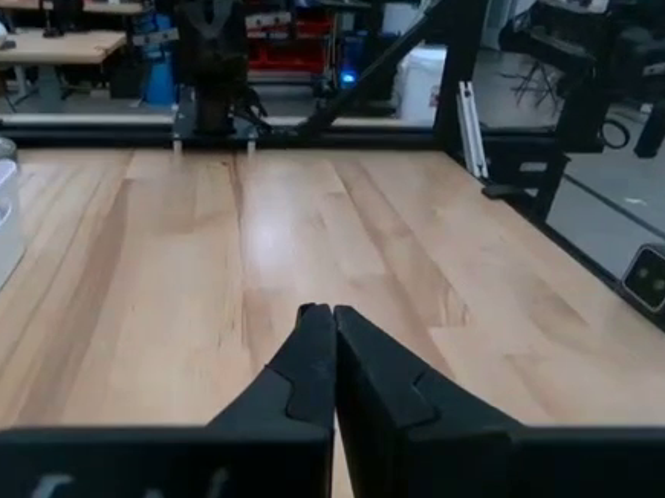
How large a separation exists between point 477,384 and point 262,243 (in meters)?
0.238

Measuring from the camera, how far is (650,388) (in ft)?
1.175

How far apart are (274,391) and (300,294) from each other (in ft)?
1.142

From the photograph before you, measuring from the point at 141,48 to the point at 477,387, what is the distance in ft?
1.538

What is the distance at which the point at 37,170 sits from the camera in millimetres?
595

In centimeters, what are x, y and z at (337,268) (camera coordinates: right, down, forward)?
(0.3, 1.7, 45.6)

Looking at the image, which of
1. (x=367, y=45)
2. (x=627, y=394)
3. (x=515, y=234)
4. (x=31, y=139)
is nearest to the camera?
(x=627, y=394)

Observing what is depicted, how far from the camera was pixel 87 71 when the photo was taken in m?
2.009

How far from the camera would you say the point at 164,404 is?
29.5 centimetres

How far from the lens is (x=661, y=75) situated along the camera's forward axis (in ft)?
2.219

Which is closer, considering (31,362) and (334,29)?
(31,362)

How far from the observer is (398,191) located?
63.5 centimetres

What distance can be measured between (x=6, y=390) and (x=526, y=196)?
1.940 feet

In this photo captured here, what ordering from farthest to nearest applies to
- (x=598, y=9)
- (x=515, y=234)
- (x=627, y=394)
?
(x=598, y=9) > (x=515, y=234) > (x=627, y=394)

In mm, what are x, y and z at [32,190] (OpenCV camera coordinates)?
(-345, -68, 539)

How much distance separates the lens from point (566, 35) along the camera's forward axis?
87.2 cm

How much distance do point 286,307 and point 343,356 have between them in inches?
12.38

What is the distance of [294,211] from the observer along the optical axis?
0.555 m

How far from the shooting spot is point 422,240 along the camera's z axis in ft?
1.714

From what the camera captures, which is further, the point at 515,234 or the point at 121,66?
the point at 121,66

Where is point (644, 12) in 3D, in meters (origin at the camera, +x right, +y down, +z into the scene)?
(0.433, -0.330, 0.723)

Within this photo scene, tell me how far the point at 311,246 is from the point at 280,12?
0.257 m
